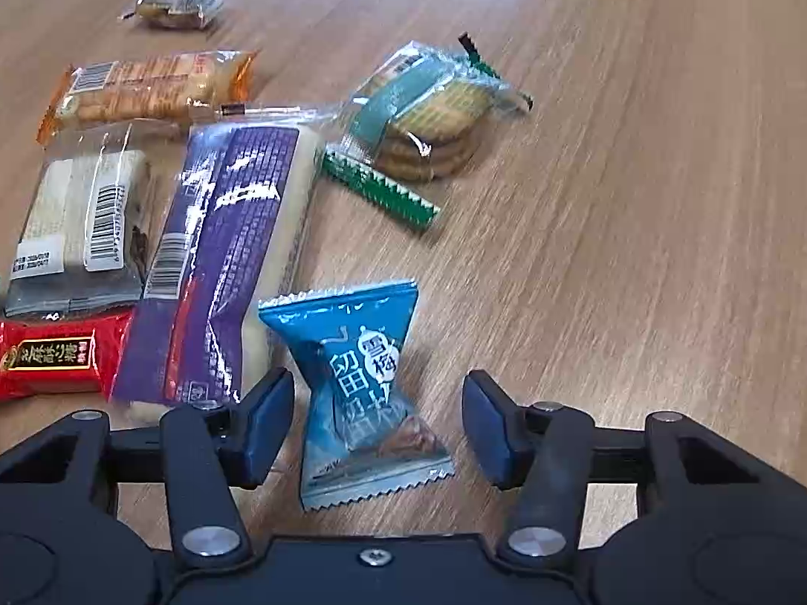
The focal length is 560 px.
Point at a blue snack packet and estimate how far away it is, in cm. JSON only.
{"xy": [365, 444], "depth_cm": 12.6}
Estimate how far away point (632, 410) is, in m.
0.162
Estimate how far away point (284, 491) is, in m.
0.158
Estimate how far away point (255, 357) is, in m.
0.158
